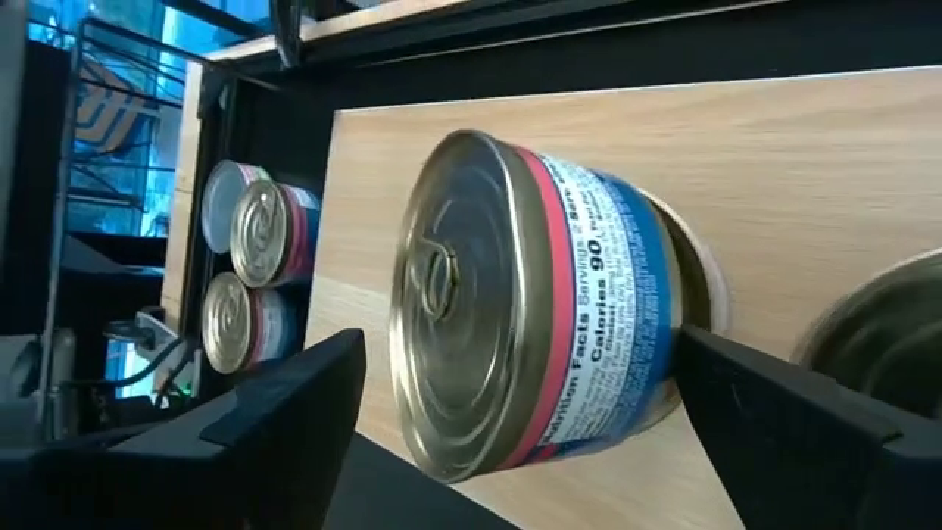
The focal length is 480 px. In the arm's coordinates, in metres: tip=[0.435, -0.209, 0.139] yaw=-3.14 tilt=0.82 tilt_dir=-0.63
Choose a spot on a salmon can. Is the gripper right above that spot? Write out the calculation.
Salmon can: at (557, 271)
Spot straight below the gripper: (526, 347)
Error right in the image ≈ 0.012 m
Error up in the image ≈ 0.017 m
Image right, in the arm's axes = (cos(yaw), sin(yaw)) = (cos(-3.14), sin(-3.14)) = (-1.000, -0.002)
Image up, in the arm's axes = (-sin(yaw), cos(yaw)) = (0.002, -1.000)
Move = error right · image right + error up · image up = 0.012 · (-1.000, -0.002) + 0.017 · (0.002, -1.000) = (-0.012, -0.017) m
Goal = tip + move = (0.435, -0.209) + (-0.012, -0.017) = (0.423, -0.226) m
Distance to move = √((-0.012)² + (-0.017)²) = 0.021 m
Lined up (within 0.02 m)? 0.021 ≥ 0.02, so no
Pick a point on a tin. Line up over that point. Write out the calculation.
Tin: at (233, 175)
Spot straight below the gripper: (526, 347)
Error right in the image ≈ -0.378 m
Error up in the image ≈ 0.126 m
Image right, in the arm's axes = (cos(yaw), sin(yaw)) = (cos(-3.14), sin(-3.14)) = (-1.000, -0.002)
Image up, in the arm's axes = (-sin(yaw), cos(yaw)) = (0.002, -1.000)
Move = error right · image right + error up · image up = -0.378 · (-1.000, -0.002) + 0.126 · (0.002, -1.000) = (0.378, -0.125) m
Goal = tip + move = (0.435, -0.209) + (0.378, -0.125) = (0.813, -0.334) m
Distance to move = √(0.378² + (-0.125)²) = 0.398 m
Lined up already (within 0.02 m)? 0.398 ≥ 0.02, so no
